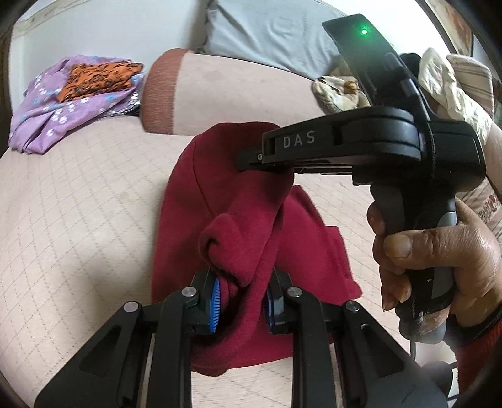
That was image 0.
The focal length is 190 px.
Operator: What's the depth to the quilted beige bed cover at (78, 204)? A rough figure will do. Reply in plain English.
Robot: About 9 inches.
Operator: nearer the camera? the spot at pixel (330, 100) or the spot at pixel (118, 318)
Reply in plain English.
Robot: Going with the spot at pixel (118, 318).
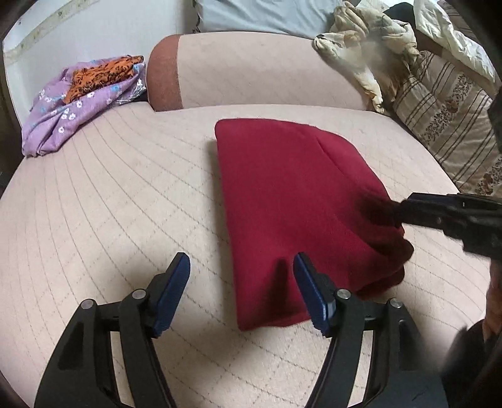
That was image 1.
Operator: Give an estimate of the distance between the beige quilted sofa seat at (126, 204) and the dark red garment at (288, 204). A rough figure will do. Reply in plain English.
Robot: The distance is about 8 inches.
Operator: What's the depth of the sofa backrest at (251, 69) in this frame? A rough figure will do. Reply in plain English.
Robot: I'd estimate 16 inches.
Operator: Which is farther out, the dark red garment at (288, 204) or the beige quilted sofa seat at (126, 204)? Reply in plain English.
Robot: The beige quilted sofa seat is the farther one.
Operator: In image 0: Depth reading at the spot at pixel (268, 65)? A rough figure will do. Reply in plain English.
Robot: Depth: 20 inches.
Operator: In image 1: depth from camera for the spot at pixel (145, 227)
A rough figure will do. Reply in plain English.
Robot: It's roughly 8 inches from the lens.
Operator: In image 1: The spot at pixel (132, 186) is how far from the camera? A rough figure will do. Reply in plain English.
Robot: Approximately 10 inches.
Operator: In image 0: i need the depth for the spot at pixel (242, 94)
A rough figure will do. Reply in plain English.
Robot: Depth: 18 inches.
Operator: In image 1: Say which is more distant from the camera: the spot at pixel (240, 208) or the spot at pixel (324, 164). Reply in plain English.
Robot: That would be the spot at pixel (324, 164).
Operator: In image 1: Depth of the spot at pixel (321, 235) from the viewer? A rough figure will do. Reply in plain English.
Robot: About 6 inches.
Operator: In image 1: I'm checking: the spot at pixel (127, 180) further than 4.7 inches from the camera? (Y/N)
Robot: Y
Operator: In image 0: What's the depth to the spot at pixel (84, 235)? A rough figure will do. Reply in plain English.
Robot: Around 8 inches.
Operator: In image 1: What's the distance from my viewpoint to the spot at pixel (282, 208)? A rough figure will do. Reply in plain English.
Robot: The depth is 6 inches.
